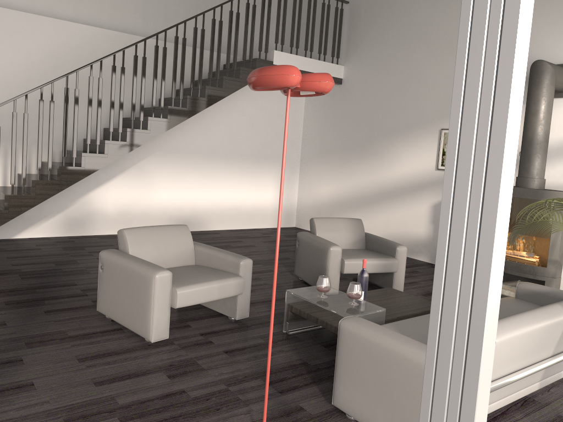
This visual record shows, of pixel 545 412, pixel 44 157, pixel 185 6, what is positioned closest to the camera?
pixel 545 412

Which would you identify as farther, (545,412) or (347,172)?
(347,172)

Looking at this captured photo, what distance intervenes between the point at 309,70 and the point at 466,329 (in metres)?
7.25

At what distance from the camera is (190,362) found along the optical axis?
322cm

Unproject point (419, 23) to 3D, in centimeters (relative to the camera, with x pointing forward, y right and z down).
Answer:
(722, 204, -249)

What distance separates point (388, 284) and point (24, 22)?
5670 mm

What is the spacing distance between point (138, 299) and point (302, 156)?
6.21m

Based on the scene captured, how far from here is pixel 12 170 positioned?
5.61 m

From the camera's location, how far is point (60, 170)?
5909 mm

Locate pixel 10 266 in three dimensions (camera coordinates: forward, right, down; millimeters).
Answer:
(5189, -2890, 795)

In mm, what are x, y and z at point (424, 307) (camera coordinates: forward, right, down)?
(3973, 1163, 945)

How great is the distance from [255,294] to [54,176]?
3063 millimetres

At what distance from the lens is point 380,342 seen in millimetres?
2459

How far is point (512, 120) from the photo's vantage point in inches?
43.7

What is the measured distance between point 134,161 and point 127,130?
3.92 feet

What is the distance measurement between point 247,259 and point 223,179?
4.55 metres

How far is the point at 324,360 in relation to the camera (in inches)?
134

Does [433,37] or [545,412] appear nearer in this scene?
[545,412]

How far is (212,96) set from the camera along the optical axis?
7.04 meters

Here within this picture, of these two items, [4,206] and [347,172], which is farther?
[347,172]

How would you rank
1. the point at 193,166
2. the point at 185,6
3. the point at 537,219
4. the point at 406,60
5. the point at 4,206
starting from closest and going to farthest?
the point at 537,219
the point at 4,206
the point at 406,60
the point at 193,166
the point at 185,6

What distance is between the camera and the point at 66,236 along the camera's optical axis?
6990 millimetres

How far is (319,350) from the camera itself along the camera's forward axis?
3.58 m
